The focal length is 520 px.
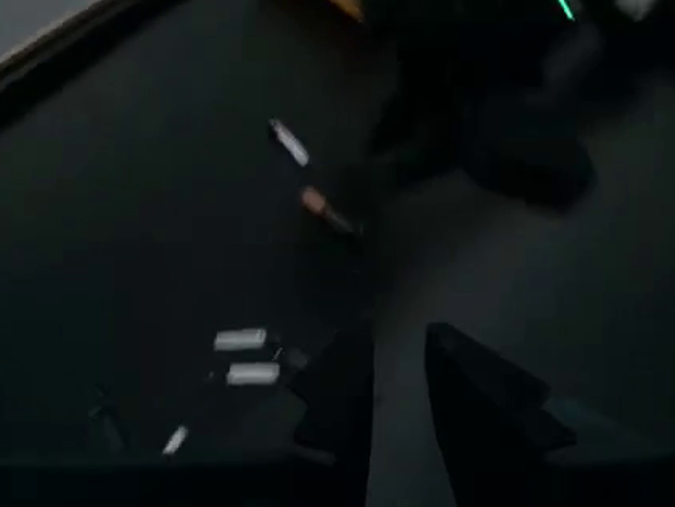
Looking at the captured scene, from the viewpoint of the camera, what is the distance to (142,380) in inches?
13.00

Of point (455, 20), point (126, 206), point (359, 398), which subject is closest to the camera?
point (359, 398)

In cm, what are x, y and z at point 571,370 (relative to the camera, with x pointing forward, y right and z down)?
(38.1, 17.4, 8.7)

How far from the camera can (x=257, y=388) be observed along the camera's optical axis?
0.340 metres

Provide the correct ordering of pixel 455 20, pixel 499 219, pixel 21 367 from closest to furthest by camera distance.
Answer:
pixel 455 20 → pixel 21 367 → pixel 499 219

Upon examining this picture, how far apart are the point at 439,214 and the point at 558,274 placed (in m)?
0.106

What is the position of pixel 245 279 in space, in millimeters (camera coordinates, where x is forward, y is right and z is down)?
(365, -64, 18)

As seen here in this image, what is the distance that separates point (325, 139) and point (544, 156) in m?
0.236

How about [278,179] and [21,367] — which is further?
[278,179]

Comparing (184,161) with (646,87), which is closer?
(184,161)

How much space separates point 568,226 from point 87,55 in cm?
41.0

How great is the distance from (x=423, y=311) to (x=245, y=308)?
127 mm

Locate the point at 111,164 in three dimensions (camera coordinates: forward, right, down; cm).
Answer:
(38.0, -16.4, -6.4)

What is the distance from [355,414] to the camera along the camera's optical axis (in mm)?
68

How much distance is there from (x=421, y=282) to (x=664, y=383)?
0.204 metres

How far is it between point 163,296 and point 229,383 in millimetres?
74

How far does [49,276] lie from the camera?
344 millimetres

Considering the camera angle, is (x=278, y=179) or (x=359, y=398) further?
(x=278, y=179)

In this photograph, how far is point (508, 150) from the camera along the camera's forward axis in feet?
0.659

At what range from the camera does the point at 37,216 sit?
0.357 m

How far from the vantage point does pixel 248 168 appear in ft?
1.304

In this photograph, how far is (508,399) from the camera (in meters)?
0.070

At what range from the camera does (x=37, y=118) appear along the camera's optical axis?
0.383 m
